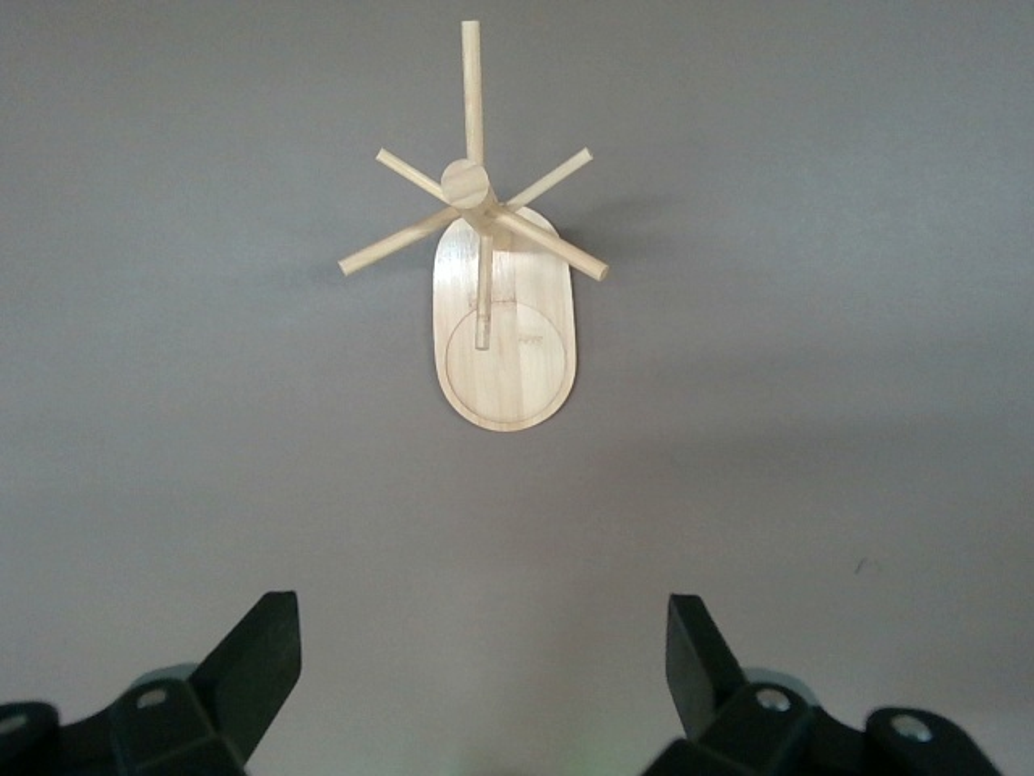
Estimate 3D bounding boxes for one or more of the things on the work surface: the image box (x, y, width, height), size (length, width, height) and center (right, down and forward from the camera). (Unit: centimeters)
- wooden mug rack: [339, 21, 268, 411]; [24.1, 23.5, 29.0]; [-0.5, -7.7, 47.3] cm

